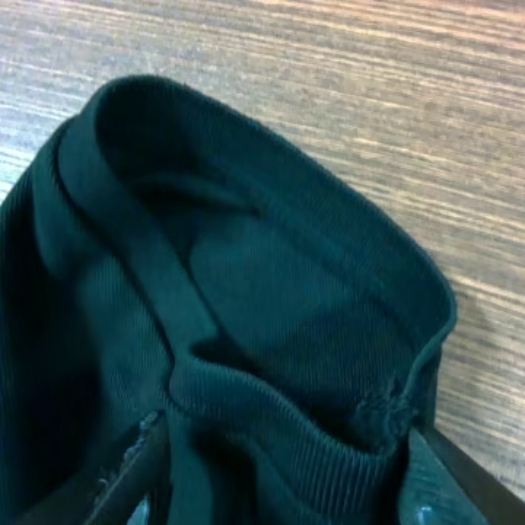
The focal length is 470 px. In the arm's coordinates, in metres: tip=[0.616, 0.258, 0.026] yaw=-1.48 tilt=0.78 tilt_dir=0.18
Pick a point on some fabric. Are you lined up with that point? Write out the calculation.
Fabric: pixel (190, 286)
Where the gripper would land if lowered vertically: (291, 434)
Offset right in the image ≈ -0.030 m
Offset up in the image ≈ 0.038 m
Image right, in the arm's axes = (cos(yaw), sin(yaw)) = (cos(-1.48), sin(-1.48)) = (0.091, -0.996)
Image up, in the arm's axes = (-sin(yaw), cos(yaw)) = (0.996, 0.091)
Move = offset right × image right + offset up × image up = -0.030 × (0.091, -0.996) + 0.038 × (0.996, 0.091) = (0.035, 0.033) m
Target = tip + move = (0.616, 0.258) + (0.035, 0.033) = (0.651, 0.291) m
Distance to move = √(0.035² + 0.033²) = 0.048 m
Lined up (within 0.02 m)? 0.048 ≥ 0.02, so no
